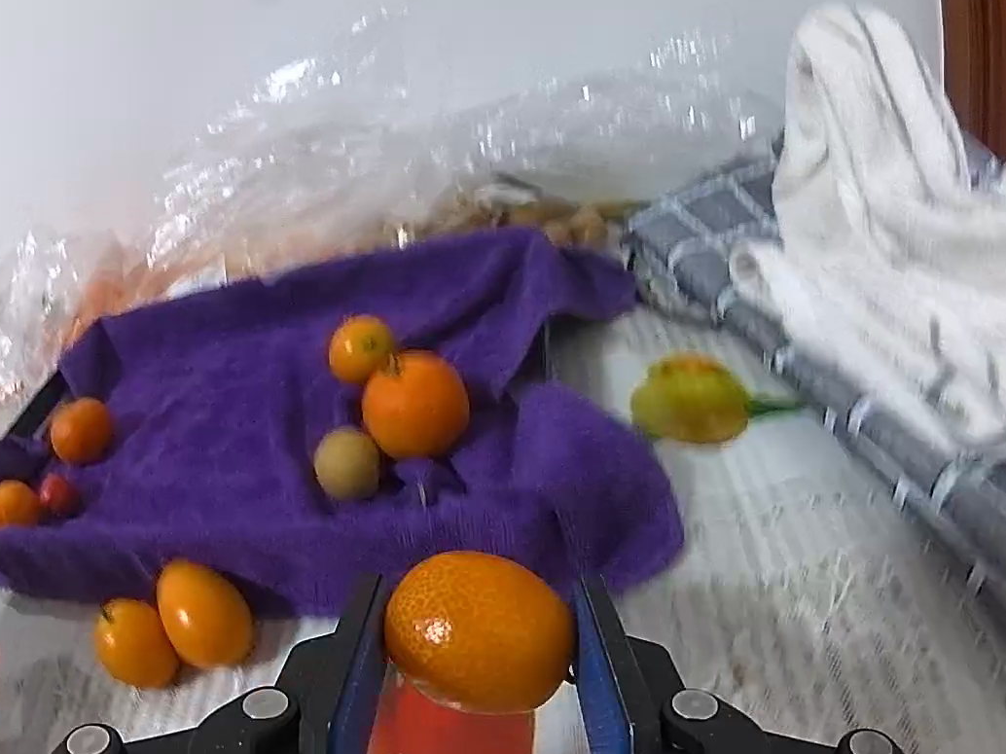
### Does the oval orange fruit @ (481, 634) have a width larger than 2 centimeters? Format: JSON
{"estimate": true}

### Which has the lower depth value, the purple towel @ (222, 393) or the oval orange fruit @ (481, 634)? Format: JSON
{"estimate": "oval orange fruit"}

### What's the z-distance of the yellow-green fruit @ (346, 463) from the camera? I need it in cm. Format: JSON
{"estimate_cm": 22.1}

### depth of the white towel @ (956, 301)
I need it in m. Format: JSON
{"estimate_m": 0.158}

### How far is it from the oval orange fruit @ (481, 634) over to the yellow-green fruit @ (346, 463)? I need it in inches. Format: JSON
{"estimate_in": 5.3}

